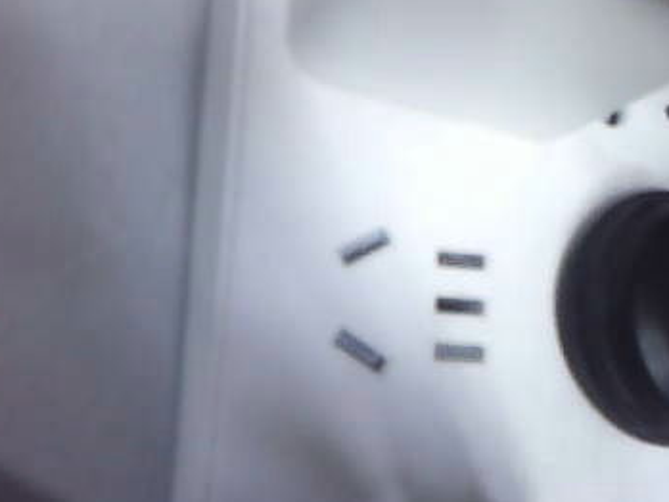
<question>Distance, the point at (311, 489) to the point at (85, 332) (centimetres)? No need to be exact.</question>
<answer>Approximately 4 cm.</answer>
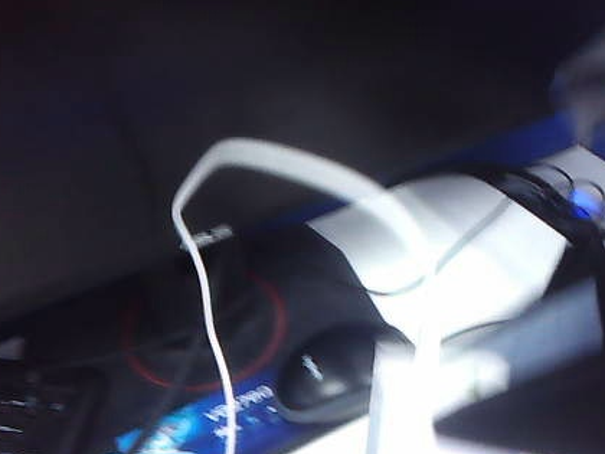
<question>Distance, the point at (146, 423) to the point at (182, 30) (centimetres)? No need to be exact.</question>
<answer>Approximately 26 cm.</answer>
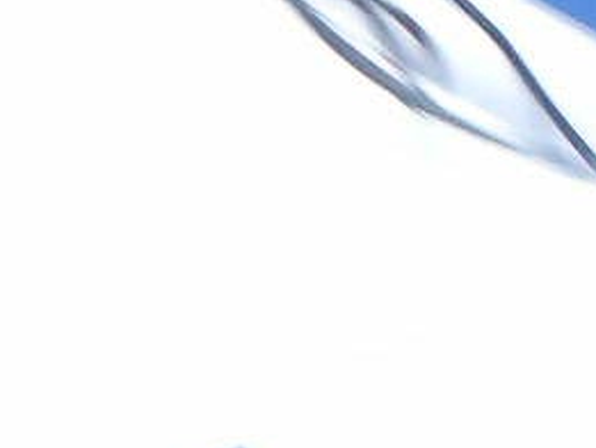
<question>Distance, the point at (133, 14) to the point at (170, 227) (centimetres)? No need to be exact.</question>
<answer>Approximately 12 cm.</answer>
